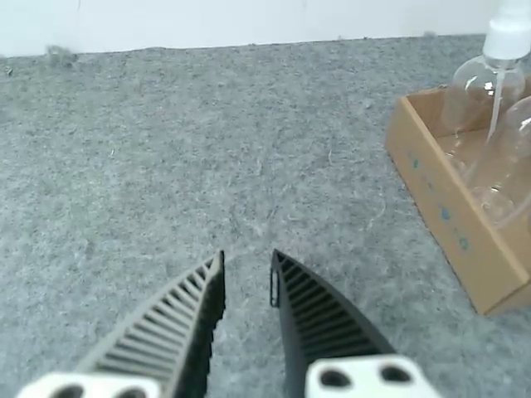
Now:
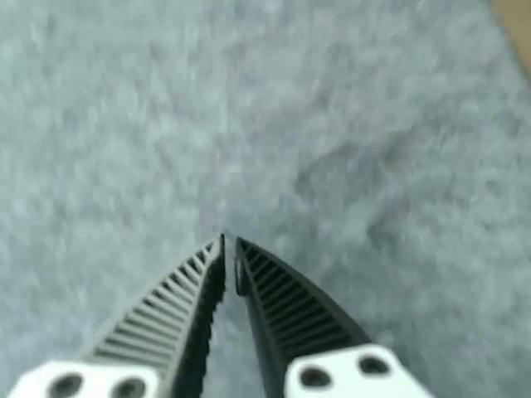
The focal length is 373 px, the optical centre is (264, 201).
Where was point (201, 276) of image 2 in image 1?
on the gripper
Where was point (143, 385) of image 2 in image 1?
on the gripper
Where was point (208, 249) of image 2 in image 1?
on the gripper
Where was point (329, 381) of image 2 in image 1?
on the gripper
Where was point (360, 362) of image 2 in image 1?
on the gripper
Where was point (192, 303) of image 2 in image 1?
on the gripper
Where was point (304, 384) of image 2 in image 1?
on the gripper
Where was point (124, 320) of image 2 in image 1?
on the gripper
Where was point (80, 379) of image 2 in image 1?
on the gripper
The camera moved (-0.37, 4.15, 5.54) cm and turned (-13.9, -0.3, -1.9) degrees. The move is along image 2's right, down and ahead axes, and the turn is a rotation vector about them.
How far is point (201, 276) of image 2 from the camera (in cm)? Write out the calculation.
Match in image 1: it moves with the camera, so can't triangulate
Depth by eye ≈ 10.9 cm
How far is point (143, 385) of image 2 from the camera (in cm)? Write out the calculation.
Match in image 1: it moves with the camera, so can't triangulate
Depth by eye ≈ 7.1 cm
